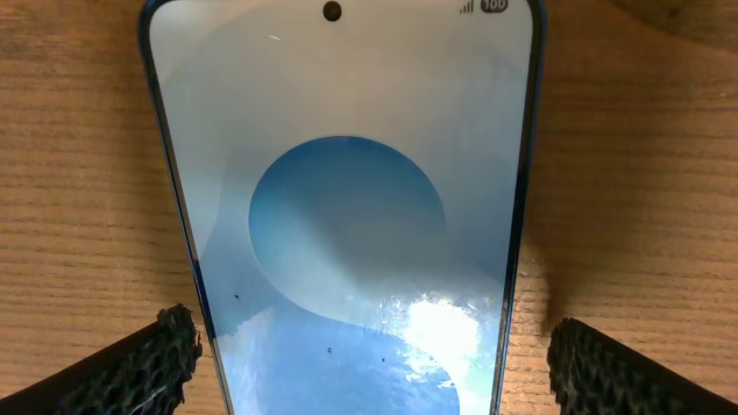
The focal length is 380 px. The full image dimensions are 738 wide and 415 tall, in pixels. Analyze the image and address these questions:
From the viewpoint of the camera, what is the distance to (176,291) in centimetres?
10.2

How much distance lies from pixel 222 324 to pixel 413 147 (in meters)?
0.07

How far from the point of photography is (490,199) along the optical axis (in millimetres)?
79

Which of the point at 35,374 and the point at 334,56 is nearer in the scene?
the point at 334,56

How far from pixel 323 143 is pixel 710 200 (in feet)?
0.29

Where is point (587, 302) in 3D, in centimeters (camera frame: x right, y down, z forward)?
(5.6, 2.5, 9.7)

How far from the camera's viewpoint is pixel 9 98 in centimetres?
8.5

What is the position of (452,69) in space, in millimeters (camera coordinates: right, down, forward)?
(15, -26, 69)

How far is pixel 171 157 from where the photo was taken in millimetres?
79

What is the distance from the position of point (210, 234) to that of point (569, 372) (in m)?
0.09

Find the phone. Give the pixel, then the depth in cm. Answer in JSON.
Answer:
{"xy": [345, 207], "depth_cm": 8.1}

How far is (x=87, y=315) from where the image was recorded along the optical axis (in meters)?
0.11

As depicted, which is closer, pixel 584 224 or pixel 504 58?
pixel 504 58

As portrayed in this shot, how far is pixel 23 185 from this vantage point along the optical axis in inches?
3.64

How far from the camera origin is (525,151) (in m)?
0.07

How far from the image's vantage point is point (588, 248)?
0.09 meters
